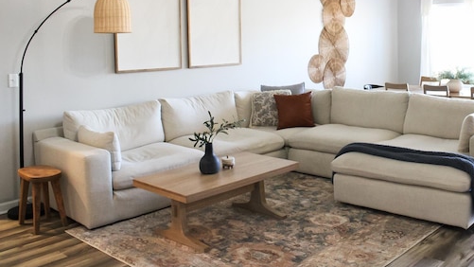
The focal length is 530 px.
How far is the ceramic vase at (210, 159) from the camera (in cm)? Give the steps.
Endpoints: (210, 142), (210, 174)
Physical span ≈ 24.2 cm
Span in pixels = 174 - 142 = 32 px
Distance from the camera = focal length · physical span / span in pixels = 530 · 24.2 / 32 = 400.8 cm
